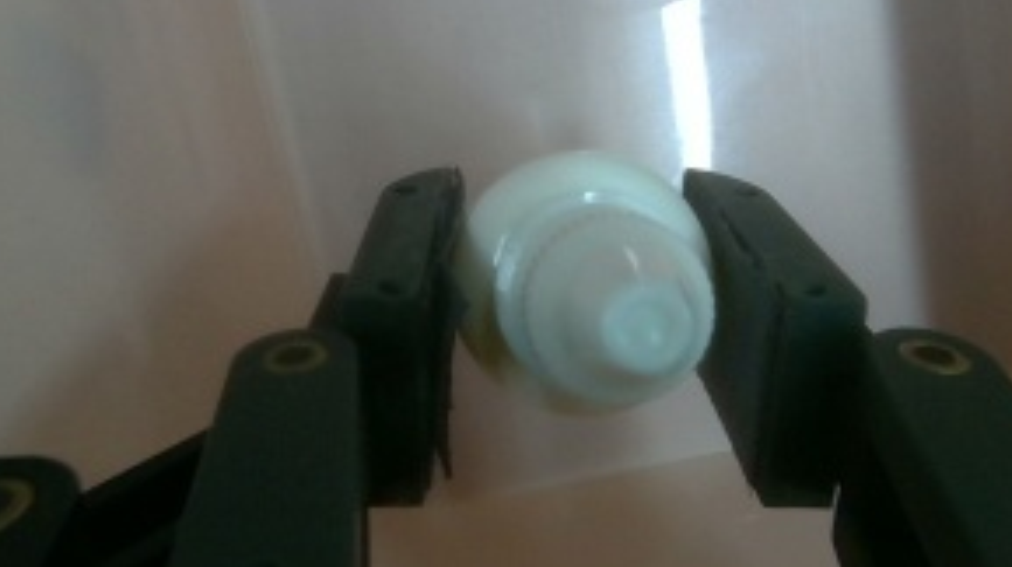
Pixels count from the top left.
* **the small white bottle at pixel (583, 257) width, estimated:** 27 mm
